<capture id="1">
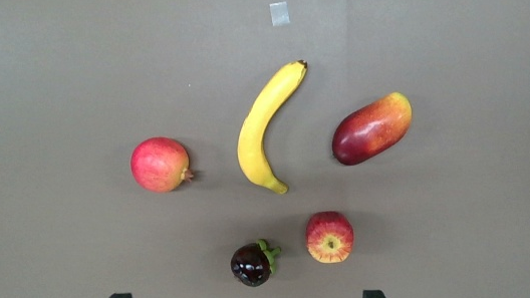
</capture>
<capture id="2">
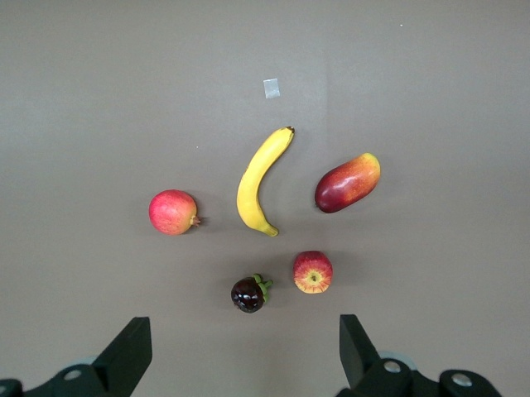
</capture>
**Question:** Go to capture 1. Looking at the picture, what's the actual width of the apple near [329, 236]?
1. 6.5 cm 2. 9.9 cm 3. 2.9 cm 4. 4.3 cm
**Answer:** 1

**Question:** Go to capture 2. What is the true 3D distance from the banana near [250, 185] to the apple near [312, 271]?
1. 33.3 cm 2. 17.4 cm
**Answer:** 2

